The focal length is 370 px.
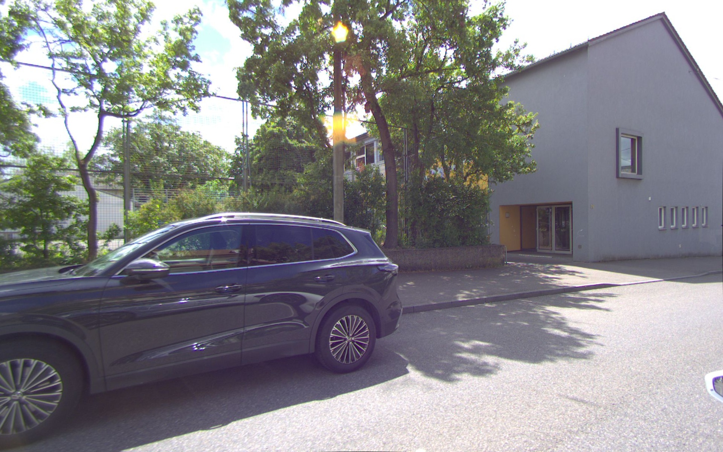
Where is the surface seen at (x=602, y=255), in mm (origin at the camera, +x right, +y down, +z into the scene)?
(11723, 1272, 18256)

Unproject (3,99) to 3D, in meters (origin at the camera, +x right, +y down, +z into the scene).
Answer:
(-6.99, -2.41, 7.19)

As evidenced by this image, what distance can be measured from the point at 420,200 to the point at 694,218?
2282cm

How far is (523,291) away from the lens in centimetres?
891

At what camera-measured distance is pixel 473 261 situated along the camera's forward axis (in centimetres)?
1364

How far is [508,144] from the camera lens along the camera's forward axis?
12.3 meters

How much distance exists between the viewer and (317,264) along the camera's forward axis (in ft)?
12.7

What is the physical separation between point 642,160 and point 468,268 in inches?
579

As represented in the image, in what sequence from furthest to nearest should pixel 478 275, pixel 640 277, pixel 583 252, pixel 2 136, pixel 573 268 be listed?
pixel 583 252 → pixel 573 268 → pixel 640 277 → pixel 478 275 → pixel 2 136

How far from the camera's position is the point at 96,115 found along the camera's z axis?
26.3 feet

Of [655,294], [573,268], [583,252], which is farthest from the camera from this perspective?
[583,252]

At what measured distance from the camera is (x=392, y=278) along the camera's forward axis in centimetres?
434

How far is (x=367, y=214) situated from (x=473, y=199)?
4488mm

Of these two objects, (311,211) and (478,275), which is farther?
(478,275)

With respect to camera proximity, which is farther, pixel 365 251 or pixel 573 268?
pixel 573 268

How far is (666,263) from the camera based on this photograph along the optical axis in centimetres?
1629

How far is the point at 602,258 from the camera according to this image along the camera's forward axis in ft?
59.4

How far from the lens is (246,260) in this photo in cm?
361

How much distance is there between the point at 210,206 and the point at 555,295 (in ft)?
28.3

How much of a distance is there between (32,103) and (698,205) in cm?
3422

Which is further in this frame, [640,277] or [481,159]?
[640,277]

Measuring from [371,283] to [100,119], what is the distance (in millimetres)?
7576

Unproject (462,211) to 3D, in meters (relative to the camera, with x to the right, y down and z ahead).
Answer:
(3.55, -0.61, 13.44)
